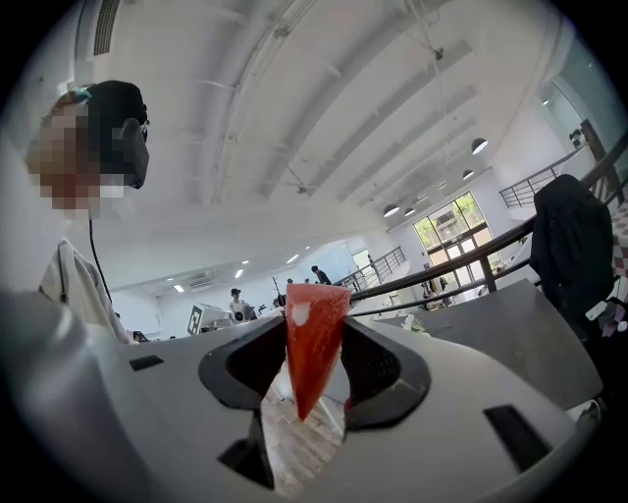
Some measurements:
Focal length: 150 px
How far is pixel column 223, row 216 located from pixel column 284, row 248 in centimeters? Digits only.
143
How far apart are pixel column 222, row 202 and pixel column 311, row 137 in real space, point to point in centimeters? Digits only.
208
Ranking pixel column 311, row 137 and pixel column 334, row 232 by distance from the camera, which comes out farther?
pixel column 334, row 232
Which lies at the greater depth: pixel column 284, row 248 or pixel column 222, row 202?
pixel column 284, row 248
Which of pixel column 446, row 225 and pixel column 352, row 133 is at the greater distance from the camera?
pixel column 446, row 225
